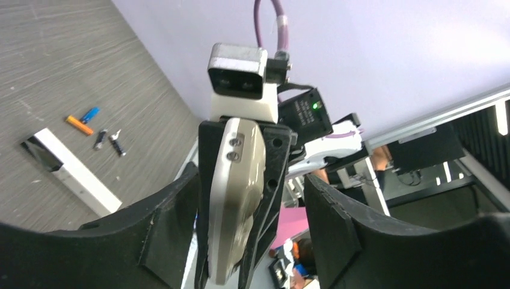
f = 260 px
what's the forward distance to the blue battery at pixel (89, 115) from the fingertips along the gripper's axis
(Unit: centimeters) 24.5
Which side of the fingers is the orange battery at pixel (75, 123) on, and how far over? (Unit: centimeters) left: 28.6
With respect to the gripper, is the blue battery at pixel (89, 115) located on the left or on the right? left
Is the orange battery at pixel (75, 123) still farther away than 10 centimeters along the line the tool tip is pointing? yes
